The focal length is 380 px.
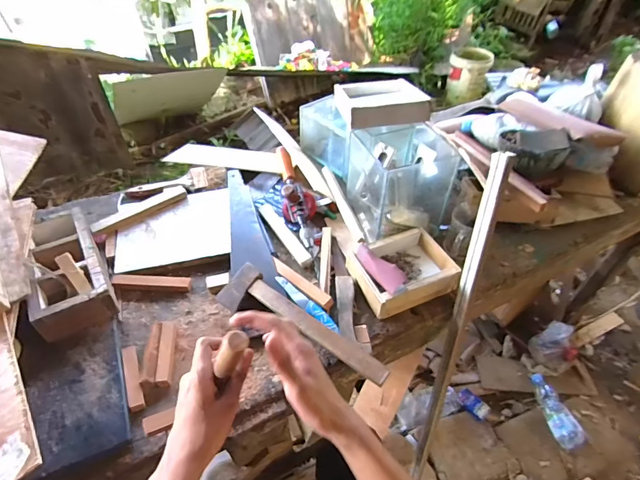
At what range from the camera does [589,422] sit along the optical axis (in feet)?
4.22

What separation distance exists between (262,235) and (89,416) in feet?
1.36

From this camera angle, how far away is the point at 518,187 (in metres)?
0.73

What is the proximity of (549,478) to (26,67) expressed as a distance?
2.85 m

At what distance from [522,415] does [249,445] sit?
1071 mm

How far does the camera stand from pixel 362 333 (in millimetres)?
624

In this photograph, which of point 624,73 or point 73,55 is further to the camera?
point 73,55

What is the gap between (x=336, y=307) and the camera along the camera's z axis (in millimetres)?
664

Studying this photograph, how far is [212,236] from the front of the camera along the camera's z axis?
2.532 feet

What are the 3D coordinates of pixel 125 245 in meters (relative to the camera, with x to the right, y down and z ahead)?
(-0.387, 0.011, 0.746)

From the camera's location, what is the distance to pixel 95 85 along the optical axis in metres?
1.97

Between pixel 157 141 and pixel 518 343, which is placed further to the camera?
pixel 157 141

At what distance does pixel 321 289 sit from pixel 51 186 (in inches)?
89.75

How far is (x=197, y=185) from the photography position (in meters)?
0.88

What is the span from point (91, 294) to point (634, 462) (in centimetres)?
164.3

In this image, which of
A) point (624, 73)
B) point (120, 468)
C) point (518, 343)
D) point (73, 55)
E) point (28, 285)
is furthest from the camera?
point (73, 55)

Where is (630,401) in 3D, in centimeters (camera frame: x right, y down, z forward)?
(111.5, 58.1, 134.7)

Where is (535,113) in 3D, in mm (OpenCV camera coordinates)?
(499, -292, 870)

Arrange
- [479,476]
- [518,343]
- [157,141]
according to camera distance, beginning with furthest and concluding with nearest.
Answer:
[157,141] → [518,343] → [479,476]

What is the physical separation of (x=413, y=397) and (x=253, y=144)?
72.35 inches

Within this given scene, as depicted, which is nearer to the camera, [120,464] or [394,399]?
[120,464]

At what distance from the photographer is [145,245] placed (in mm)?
749

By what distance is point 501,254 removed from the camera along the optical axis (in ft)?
2.55
